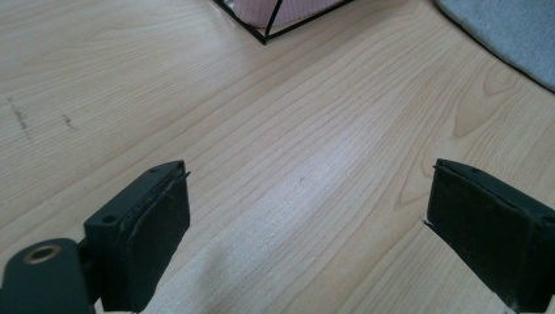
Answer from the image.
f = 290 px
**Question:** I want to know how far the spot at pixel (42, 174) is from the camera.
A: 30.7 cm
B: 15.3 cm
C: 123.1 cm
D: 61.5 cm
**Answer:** B

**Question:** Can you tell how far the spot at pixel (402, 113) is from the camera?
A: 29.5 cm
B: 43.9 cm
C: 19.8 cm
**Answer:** C

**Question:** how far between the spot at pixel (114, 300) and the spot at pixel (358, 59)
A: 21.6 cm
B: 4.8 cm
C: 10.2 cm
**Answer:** A

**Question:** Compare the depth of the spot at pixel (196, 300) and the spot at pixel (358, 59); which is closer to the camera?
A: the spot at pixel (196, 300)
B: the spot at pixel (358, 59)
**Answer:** A

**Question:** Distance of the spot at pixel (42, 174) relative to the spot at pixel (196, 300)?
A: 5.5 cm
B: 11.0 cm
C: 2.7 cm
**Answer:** B

